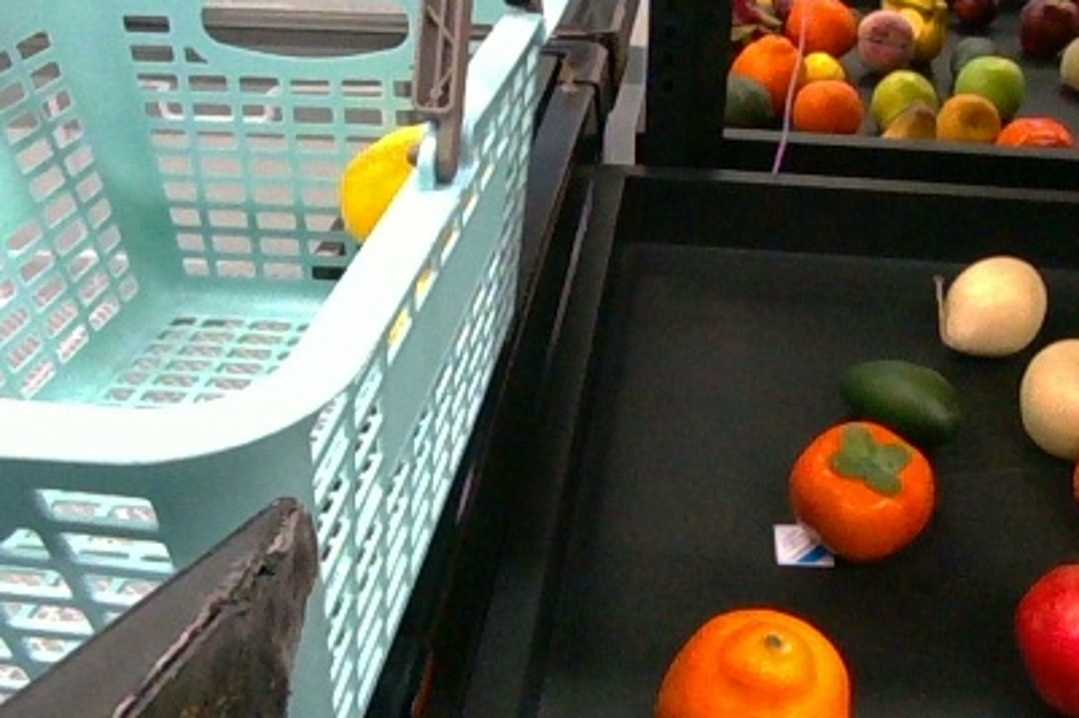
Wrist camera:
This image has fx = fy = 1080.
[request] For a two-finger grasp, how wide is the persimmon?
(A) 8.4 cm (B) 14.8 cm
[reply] A
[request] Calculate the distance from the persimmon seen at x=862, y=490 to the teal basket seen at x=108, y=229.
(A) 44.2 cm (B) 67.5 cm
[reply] A
